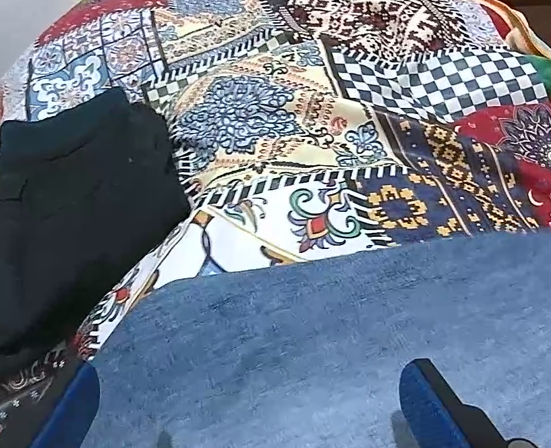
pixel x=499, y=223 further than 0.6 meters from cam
Nope.

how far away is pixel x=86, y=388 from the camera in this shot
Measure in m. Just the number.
0.092

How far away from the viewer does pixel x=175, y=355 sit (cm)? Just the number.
17.5

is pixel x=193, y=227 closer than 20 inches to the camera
Yep.

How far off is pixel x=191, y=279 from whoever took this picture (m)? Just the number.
0.212

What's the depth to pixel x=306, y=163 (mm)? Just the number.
284

